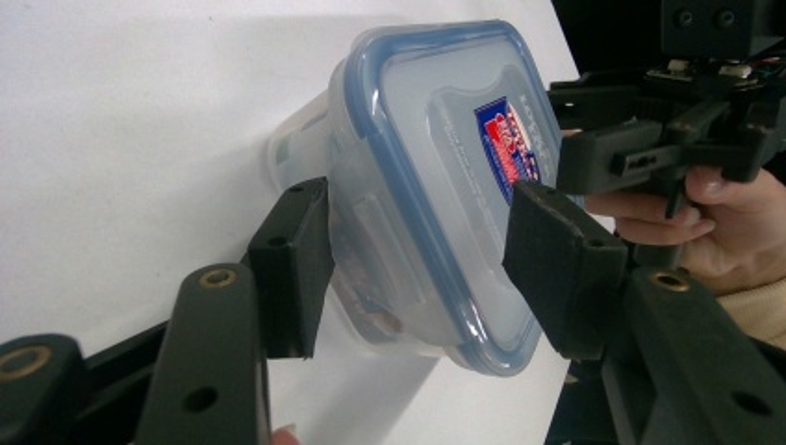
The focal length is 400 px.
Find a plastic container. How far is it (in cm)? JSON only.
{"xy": [427, 127], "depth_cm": 9.5}
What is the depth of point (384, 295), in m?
0.103
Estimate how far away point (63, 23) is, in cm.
8.9
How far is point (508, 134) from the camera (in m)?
0.127
